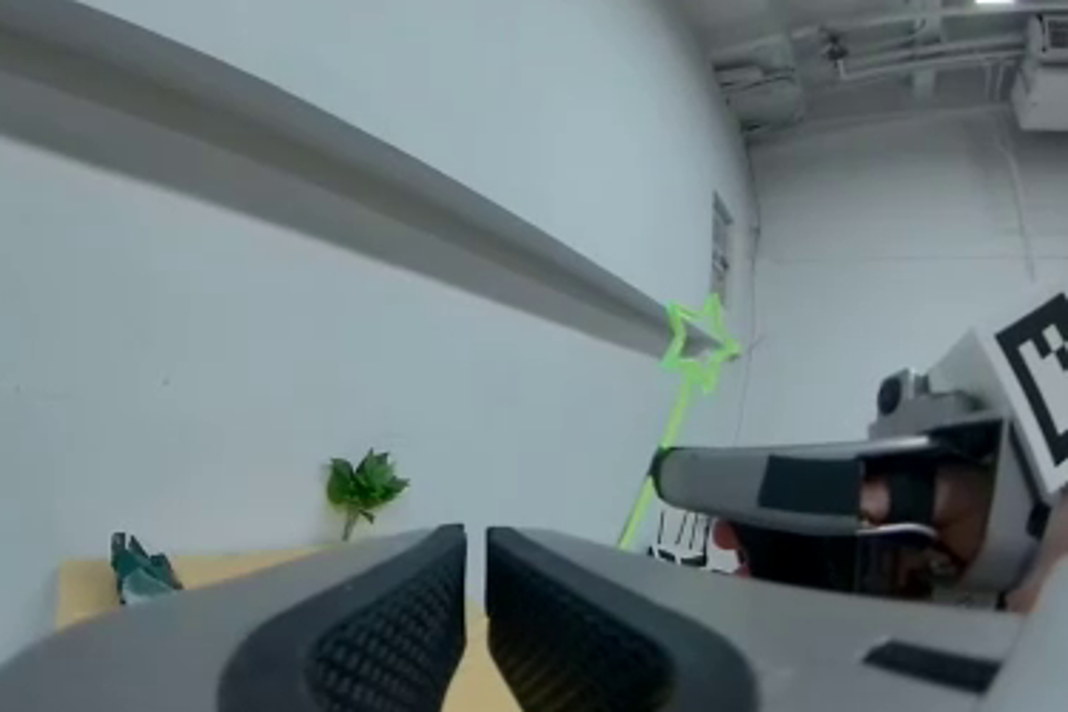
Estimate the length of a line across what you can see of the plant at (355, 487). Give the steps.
True span ≈ 14.9 cm
Opposite edges: (331, 504), (391, 465)
Apparent span = √((391 − 331)² + (504 − 465)²) = 72 px
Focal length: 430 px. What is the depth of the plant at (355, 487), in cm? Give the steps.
Depth = focal length × true span ÷ apparent span = 430 × 14.9 ÷ 72 = 89.0 cm
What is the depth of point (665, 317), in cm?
172.7
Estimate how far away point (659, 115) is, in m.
1.608
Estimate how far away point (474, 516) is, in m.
1.105
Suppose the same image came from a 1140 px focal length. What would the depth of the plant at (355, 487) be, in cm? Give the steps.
Depth = focal length × true span ÷ apparent span = 1140 × 14.9 ÷ 72 = 235.9 cm
